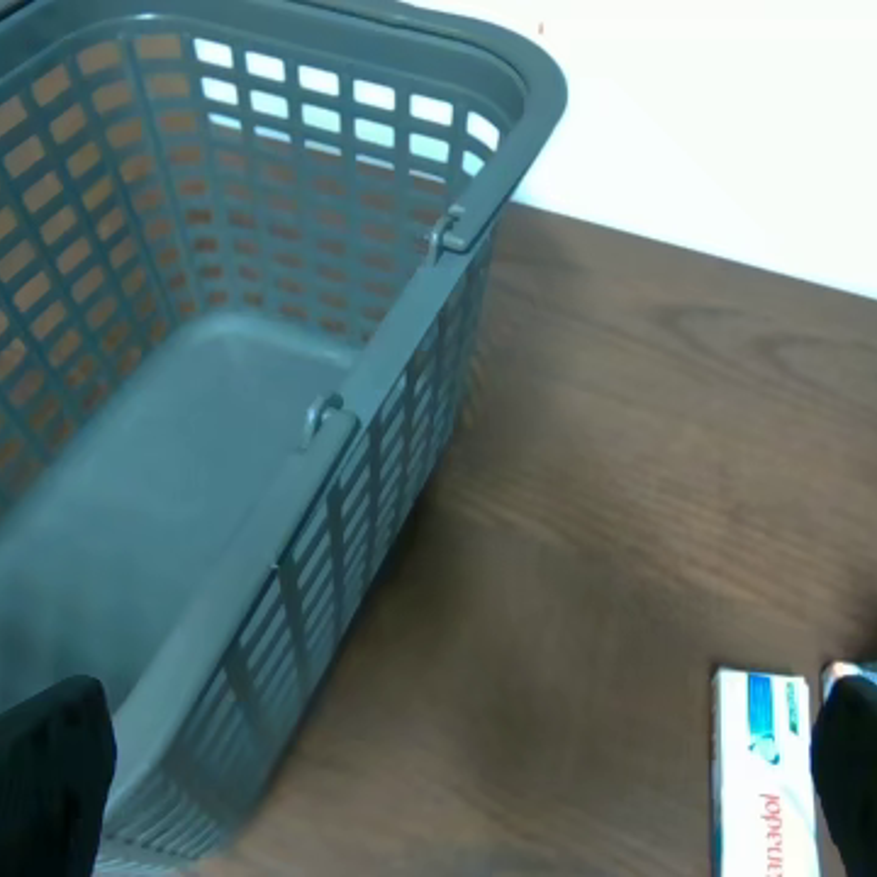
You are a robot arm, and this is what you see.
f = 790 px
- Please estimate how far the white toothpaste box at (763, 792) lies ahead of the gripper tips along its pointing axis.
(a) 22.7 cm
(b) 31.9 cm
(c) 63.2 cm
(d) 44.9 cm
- (a)
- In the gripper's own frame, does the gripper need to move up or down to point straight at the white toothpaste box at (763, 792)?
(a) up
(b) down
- (b)
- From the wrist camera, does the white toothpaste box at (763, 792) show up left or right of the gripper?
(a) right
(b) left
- (a)
